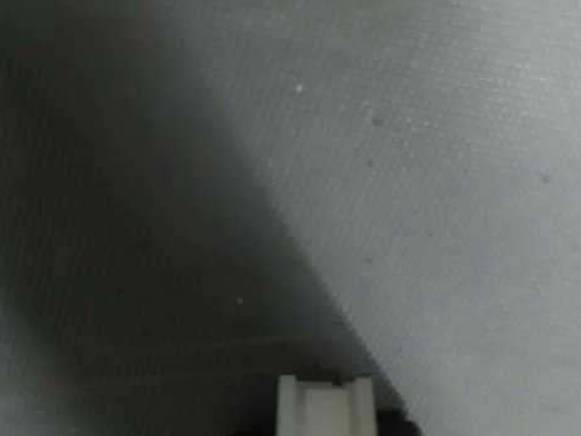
(1) Kindly provide the distance between the spot at column 473, row 348 and the tiny white terminal located at column 325, row 426.
Solution: ~2.2 centimetres
(2) how far away is the tiny white terminal located at column 325, row 426 from the camera in this shot
Solution: ~9.1 centimetres
(3) How far is the spot at column 266, row 375 from where the picture was taken?
Solution: ~9.9 centimetres
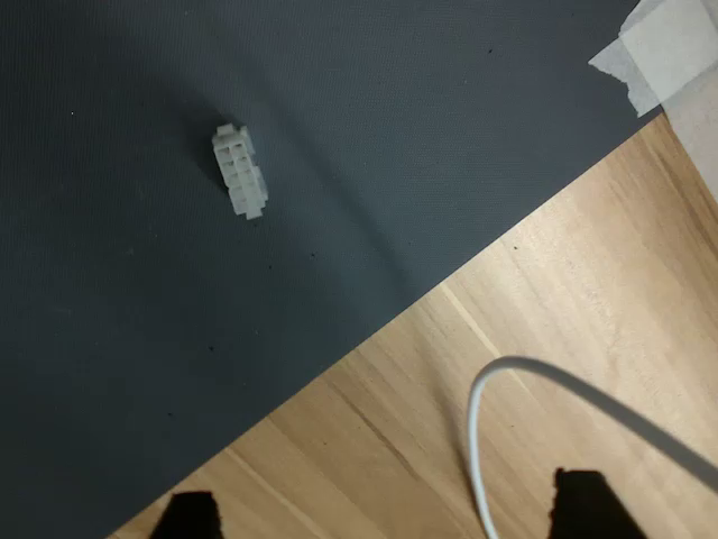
(4) Kindly provide the distance between the spot at column 213, row 448 and the spot at column 378, row 151.
Solution: ~13.5 centimetres
(5) how far away is the white terminal located at column 241, row 170 from the camera in this shot
Solution: ~21.6 centimetres
(6) How far is the spot at column 213, row 448 from where the picture was taken?
Solution: ~27.4 centimetres
